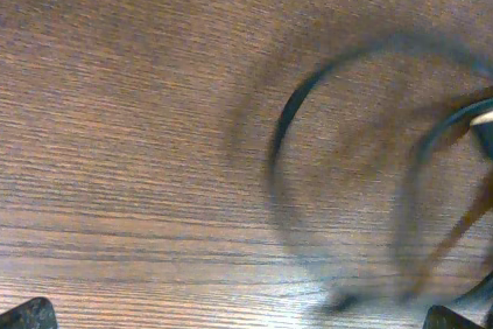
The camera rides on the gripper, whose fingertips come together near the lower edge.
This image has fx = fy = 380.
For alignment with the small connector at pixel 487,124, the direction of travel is right.
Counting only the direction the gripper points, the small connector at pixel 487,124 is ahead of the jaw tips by twelve centimetres.
